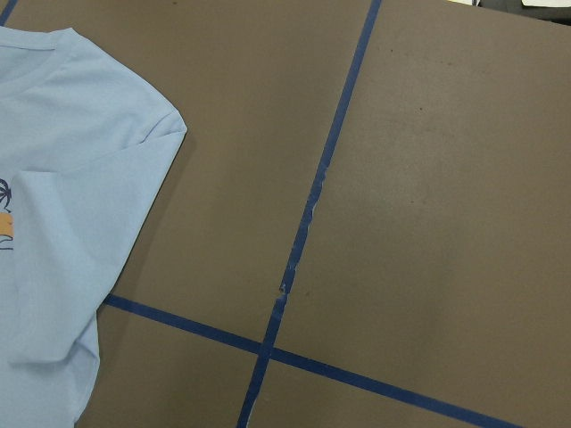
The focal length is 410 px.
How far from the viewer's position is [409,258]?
373 mm

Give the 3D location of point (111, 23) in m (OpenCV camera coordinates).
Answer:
(-0.196, -0.211, 0.459)

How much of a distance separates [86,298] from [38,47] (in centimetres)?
28.8

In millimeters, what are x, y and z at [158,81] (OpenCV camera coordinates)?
(-136, -139, 436)

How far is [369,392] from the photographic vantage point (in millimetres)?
344

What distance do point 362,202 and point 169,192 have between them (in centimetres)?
18.7

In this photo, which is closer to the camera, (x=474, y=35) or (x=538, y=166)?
(x=538, y=166)

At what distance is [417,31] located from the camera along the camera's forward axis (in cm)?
43.7

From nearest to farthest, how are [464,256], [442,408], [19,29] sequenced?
[442,408] < [464,256] < [19,29]

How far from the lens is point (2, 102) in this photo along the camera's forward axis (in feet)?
1.433

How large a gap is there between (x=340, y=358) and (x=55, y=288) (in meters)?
0.262

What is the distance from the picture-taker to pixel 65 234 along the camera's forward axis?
390 millimetres

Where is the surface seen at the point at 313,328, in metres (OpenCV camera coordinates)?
(0.024, 0.101, 0.360)

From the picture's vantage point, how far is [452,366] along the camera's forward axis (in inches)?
13.65

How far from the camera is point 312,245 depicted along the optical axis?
14.95 inches

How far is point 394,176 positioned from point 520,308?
0.518ft

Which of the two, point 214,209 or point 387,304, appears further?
point 214,209

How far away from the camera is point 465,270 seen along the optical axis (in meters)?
0.368

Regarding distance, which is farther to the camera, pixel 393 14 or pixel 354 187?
pixel 393 14

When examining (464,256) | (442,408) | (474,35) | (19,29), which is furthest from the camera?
(19,29)

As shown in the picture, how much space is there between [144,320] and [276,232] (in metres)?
0.141

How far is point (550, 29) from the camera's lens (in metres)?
0.431

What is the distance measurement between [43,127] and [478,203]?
0.440m
